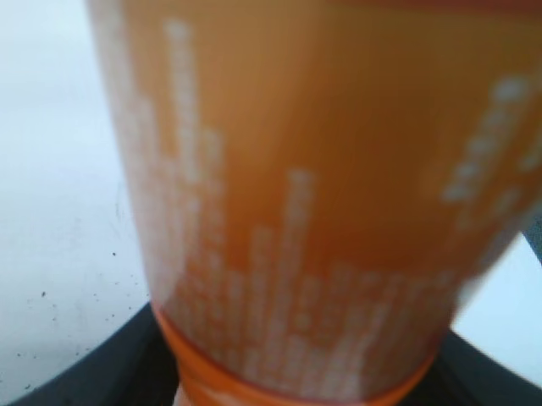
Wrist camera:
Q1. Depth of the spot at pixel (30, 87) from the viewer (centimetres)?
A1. I'd say 27.2 cm.

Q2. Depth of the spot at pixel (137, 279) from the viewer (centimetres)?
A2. I'd say 17.7 cm.

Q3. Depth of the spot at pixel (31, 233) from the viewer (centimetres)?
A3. I'd say 19.1 cm.

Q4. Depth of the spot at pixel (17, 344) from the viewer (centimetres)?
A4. I'd say 15.6 cm.

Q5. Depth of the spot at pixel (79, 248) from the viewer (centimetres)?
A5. I'd say 18.6 cm.

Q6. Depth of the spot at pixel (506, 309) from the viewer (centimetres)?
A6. I'd say 21.8 cm.

